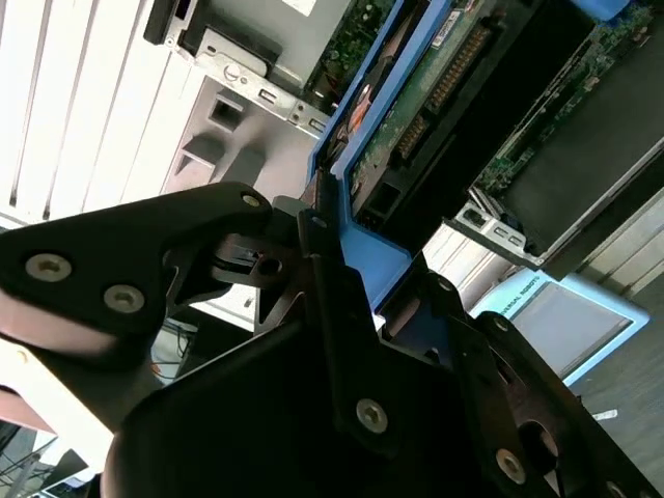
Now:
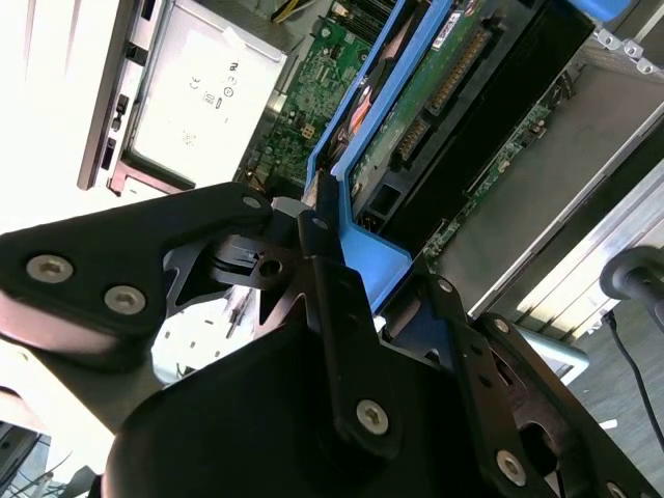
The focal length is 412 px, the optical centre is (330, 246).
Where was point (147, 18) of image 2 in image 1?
out of view
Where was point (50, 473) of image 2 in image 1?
[36, 454]
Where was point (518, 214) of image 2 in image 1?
[622, 122]
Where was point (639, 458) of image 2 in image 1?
[637, 448]
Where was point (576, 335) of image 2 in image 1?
[635, 290]
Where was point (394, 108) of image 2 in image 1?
moved
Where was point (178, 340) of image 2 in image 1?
hidden
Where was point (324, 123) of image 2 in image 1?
hidden
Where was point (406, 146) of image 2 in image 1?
moved
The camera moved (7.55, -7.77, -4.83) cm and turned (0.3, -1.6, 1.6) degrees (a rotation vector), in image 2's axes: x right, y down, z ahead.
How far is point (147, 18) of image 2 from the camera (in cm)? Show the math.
Match in image 1: out of view, so can't triangulate
Depth ≈ 24.9 cm
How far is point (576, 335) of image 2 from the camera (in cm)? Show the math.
Match in image 1: (635, 290)
Lens distortion: small
With the camera's turn undone = (635, 290) rotated by (-0.3, 1.6, -1.6) degrees = (655, 284)
Shift in x = 655 - 576 = 79 px
Pixels from centre = 655 - 330 = 325 px
Depth = (focal length * move right - pixels from centre * move ahead) / shift = (412 * 7.55 - 325 * (-4.83)) / 79 = (3110.6 - (-1569.75)) / 79 = 4680.35 / 79 = 59.2 cm
